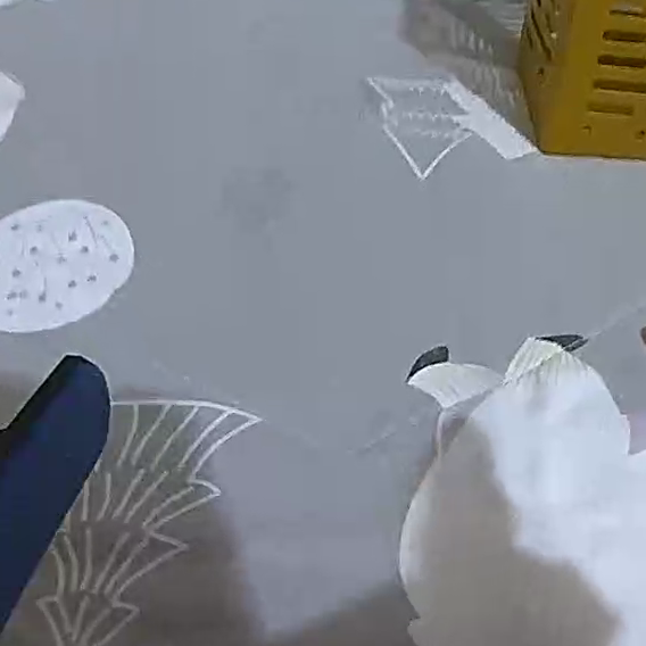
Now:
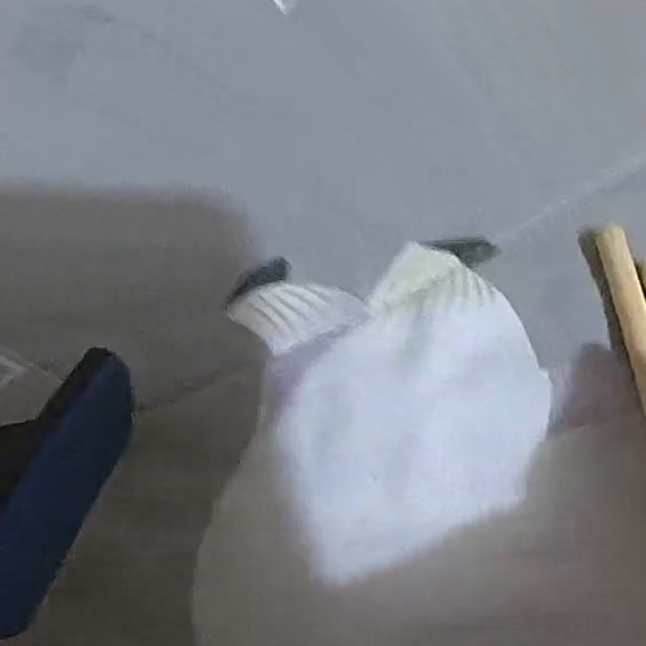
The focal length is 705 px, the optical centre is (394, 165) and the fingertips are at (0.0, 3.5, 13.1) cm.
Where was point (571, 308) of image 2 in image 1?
[639, 376]
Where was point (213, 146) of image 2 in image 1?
[387, 273]
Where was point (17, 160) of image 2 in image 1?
[236, 278]
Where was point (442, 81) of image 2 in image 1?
[541, 230]
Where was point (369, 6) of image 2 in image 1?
[483, 177]
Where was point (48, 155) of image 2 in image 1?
[261, 275]
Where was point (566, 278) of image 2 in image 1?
[634, 357]
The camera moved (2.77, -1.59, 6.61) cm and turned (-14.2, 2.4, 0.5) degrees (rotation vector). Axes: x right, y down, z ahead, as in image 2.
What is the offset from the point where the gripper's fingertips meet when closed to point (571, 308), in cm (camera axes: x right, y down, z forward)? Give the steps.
Match in image 1: (639, 376)
Lens distortion: too large to triangulate
Estimated depth ≈ 13.4 cm
Right of the camera ≈ 3.5 cm
Down from the camera ≈ 2.8 cm
From the fingertips = (right, down, depth) − fingertips = (3.5, 2.8, 13.4) − (0.0, 3.5, 13.1) = (3.5, -0.7, 0.3) cm
Between the fingers? maybe
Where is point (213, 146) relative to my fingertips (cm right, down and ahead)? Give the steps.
Match in image 1: (387, 273)
Lens distortion: small
With the camera's turn undone = (387, 273) rotated by (14.2, -2.4, -0.5) degrees = (358, 97)
Shift in x = 358 − 213 = 145 px
Pixels from centre = 358 − 394 = -36 px
Depth = (focal length × move right − pixels from centre × move ahead) ÷ shift = (705 × 2.77 − (-36) × 6.61) ÷ 145 = (1952.85 − (-237.96)) ÷ 145 = 2190.81 ÷ 145 = 15.1 cm
Right of the camera = (x − centre x) × depth ÷ focal length = (213 − 394) × 15.1 ÷ 705 = -3.9 cm
Down from the camera = (y − centre y) × depth ÷ focal length = (146 − 165) × 15.1 ÷ 705 = -0.4 cm
From the fingertips = (right, down, depth) − fingertips = (-3.9, -0.4, 15.1) − (0.0, 3.5, 13.1) = (-3.9, -3.9, 2.0) cm
Between the fingers? no
